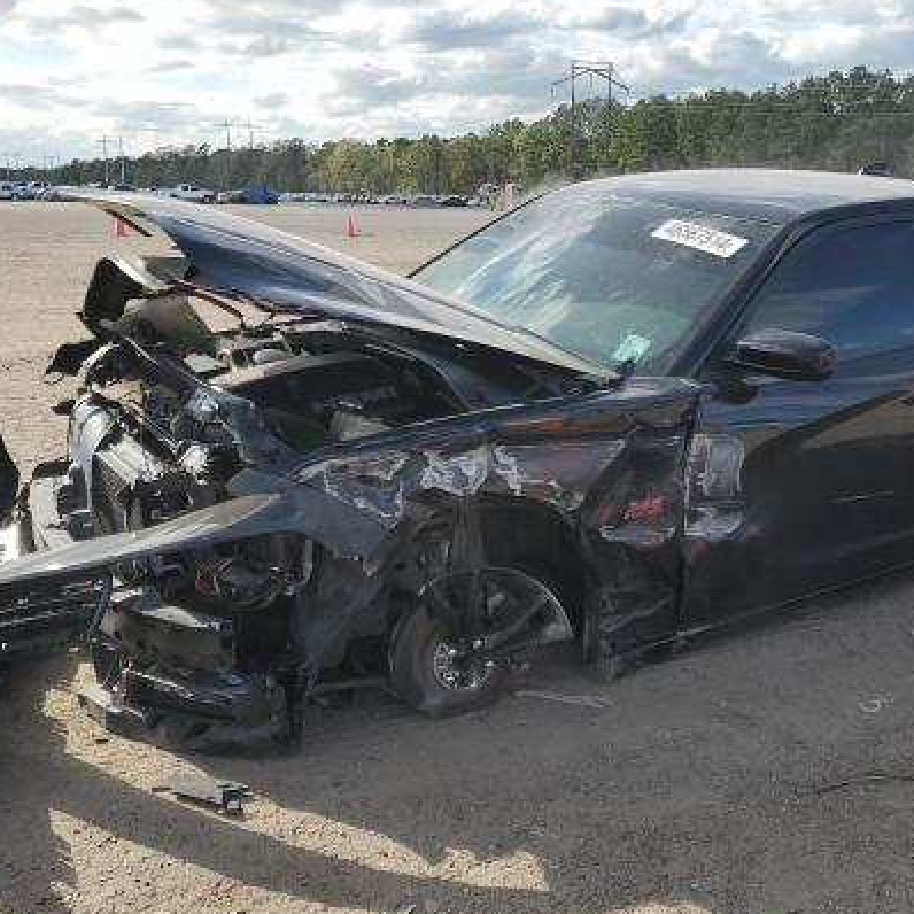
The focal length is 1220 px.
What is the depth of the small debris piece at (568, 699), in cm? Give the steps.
Edge pixels: (515, 693), (609, 703)
Real size ≈ 31.4 cm
Size in the image = √((609 - 515)² + (703 - 693)²) = 95 px
Distance from the camera = focal length × real size / size in the image = 1220 × 31.4 / 95 = 403.2 cm
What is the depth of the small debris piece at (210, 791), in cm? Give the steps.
Edge pixels: (161, 781), (246, 803)
Real size ≈ 24.3 cm
Size in the image = √((246 - 161)² + (803 - 781)²) = 88 px
Distance from the camera = focal length × real size / size in the image = 1220 × 24.3 / 88 = 336.9 cm
